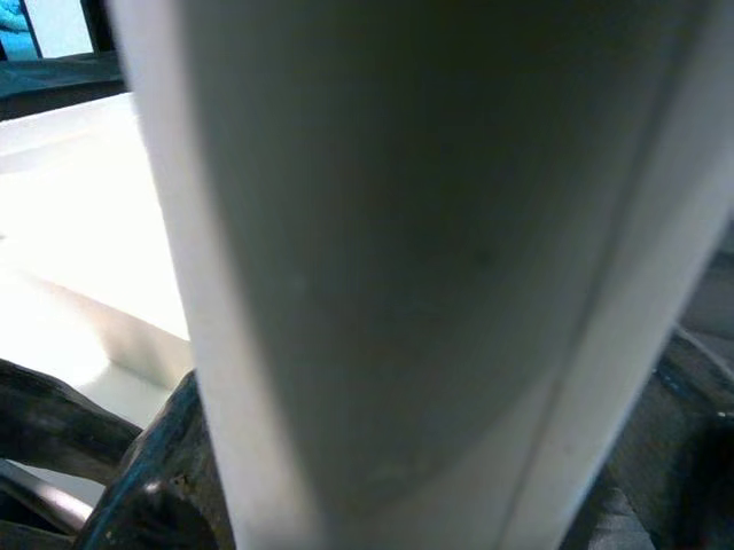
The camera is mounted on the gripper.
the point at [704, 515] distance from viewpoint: 5.7 centimeters
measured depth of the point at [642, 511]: 6.5 centimeters
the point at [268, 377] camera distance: 6.0 centimeters
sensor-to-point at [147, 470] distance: 5.8 centimeters
